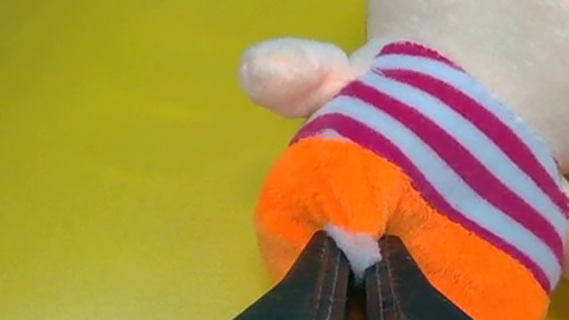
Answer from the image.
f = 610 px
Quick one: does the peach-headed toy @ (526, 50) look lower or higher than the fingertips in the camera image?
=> Higher.
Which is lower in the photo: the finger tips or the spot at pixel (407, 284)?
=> The spot at pixel (407, 284).
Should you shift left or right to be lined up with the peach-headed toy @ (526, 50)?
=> Right.
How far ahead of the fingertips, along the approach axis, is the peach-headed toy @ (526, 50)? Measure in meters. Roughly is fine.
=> 0.04 metres.
